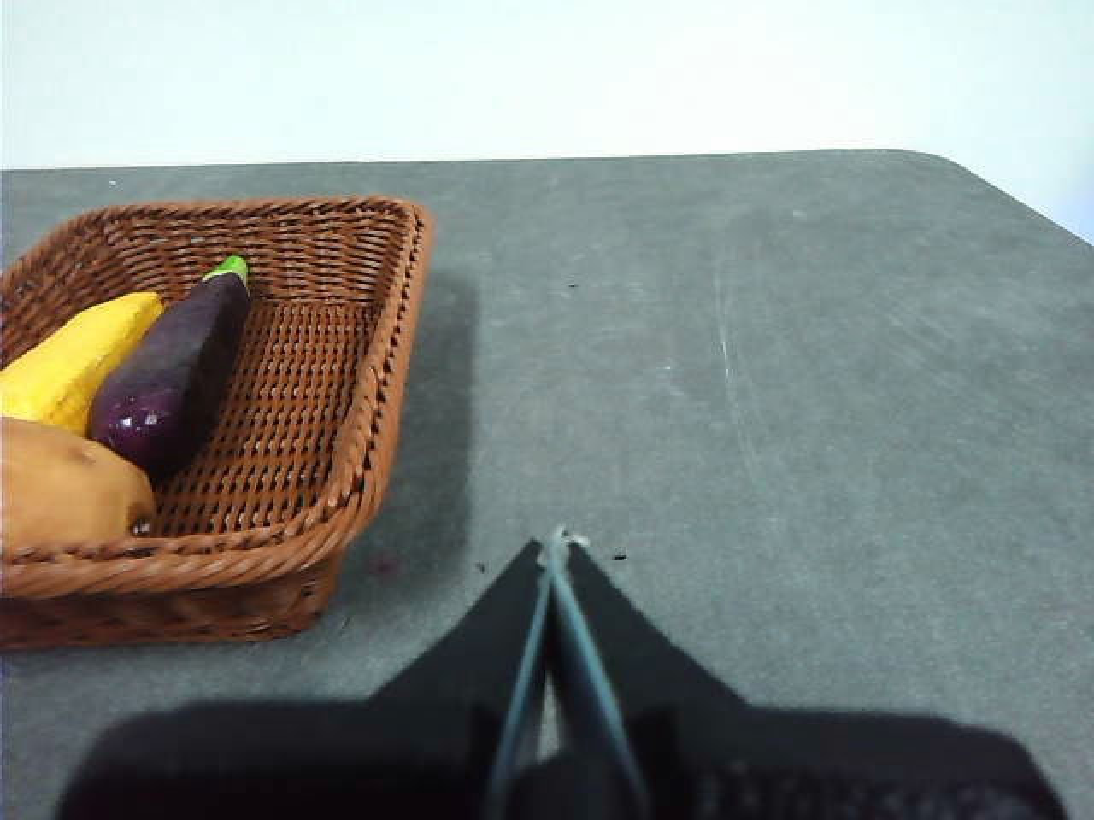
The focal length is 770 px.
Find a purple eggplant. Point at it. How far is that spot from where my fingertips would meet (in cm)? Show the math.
Where the fingertips would meet: at (559, 556), depth: about 13.4 cm
Purple eggplant: at (154, 409), depth: about 28.6 cm
Forward = object depth - fingertip depth = 28.6 - 13.4 = 15.2 cm
Right of the fingertips: about -15.0 cm
Down from the fingertips: about -2.5 cm
Distance = sqrt(forward^2 + right^2 + down^2) = sqrt(15.2^2 + (-15.0)^2 + (-2.5)^2) = 21.5 cm
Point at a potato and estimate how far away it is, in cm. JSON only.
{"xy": [70, 491], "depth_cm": 23.5}
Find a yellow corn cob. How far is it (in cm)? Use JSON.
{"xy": [52, 385], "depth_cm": 28.8}
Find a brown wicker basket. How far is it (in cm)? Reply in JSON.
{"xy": [236, 564], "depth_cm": 21.4}
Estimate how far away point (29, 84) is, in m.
0.636
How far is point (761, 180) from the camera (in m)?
0.667
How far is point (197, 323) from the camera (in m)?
0.343
